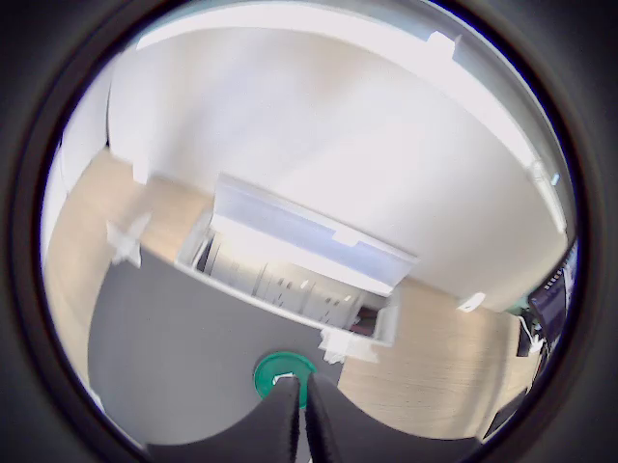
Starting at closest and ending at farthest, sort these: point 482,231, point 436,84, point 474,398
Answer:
point 436,84
point 482,231
point 474,398

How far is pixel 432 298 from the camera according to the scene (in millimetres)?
443

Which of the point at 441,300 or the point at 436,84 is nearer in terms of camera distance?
the point at 436,84

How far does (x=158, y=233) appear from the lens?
361 millimetres

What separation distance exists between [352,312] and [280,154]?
0.257 metres

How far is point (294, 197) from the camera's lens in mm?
361

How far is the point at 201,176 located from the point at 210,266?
0.451ft

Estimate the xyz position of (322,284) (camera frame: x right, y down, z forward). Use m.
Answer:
(0.016, 0.070, 0.427)

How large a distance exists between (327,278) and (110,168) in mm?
524

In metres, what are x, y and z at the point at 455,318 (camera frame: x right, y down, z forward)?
(0.278, 0.155, 0.432)

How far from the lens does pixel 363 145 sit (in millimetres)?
266

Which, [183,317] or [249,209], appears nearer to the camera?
[183,317]

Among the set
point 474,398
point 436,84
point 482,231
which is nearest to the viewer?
point 436,84

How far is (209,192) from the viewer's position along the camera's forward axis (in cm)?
40.3

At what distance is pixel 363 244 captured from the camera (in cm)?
37.3

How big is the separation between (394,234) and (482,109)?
9.26 inches

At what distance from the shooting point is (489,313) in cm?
46.3

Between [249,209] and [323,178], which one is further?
[249,209]

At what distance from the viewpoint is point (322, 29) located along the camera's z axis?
160mm

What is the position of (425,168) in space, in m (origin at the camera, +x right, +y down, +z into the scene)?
(0.123, -0.077, 0.262)

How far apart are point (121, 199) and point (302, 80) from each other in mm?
384

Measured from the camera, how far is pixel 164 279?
329 mm

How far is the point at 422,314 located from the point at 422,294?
40 mm
